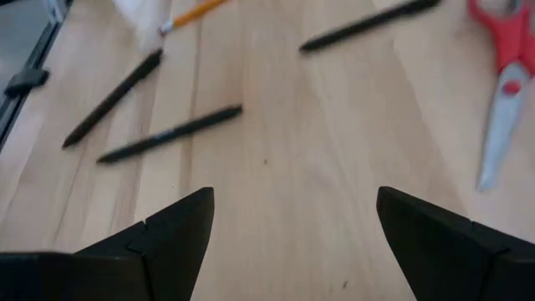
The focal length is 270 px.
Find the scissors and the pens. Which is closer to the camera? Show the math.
Scissors: pixel (501, 84), depth ≈ 19.3 cm
Pens: pixel (171, 133), depth ≈ 24.0 cm
Compare the depths: 19.3 < 24.0
Answer: scissors
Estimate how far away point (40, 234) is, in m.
0.229
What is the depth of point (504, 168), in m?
0.172
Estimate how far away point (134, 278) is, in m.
0.055
